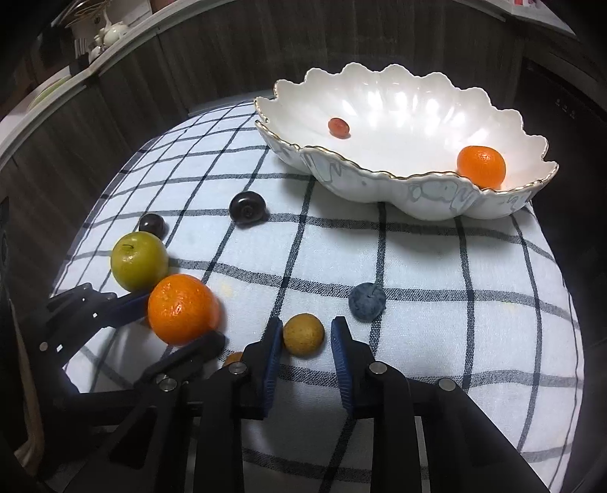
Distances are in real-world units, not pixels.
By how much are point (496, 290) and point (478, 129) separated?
0.207m

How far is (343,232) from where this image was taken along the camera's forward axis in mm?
164

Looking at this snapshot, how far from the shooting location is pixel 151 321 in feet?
0.372

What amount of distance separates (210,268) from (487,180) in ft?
0.756

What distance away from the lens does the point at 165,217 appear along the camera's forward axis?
0.202 meters

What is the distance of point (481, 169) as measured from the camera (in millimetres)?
138

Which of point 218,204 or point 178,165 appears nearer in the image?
point 218,204

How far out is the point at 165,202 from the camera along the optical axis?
0.707 ft

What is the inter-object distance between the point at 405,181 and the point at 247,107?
352 millimetres

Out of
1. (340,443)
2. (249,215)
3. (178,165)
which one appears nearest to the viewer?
(340,443)

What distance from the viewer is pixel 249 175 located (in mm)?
218

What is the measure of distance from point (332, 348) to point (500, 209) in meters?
0.129

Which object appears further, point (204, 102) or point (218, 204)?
point (204, 102)

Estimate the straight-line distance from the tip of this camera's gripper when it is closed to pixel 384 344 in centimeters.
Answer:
4.4

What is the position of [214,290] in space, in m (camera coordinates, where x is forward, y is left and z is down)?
(0.152, 0.064, 0.020)

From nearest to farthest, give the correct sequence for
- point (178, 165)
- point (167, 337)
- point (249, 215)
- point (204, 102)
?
point (167, 337) → point (249, 215) → point (178, 165) → point (204, 102)

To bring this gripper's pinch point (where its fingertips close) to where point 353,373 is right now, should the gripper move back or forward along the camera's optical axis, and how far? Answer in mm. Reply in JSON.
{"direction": "back", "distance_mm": 51}

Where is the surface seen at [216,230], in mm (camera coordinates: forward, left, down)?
(182, 74, -26)

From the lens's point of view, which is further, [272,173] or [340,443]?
[272,173]

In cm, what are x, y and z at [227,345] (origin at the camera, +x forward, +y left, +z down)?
(12.9, 4.8, 5.1)

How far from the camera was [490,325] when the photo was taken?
10.7cm

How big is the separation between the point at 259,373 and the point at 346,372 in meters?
0.033

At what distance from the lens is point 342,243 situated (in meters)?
0.159

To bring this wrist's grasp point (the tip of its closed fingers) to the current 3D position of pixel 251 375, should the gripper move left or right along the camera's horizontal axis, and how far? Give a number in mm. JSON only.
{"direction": "left", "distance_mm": 21}

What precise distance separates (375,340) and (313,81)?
291 mm

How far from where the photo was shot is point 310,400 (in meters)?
0.106

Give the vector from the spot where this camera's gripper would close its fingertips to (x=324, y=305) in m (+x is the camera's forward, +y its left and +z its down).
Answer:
(0.008, -0.009, -0.010)
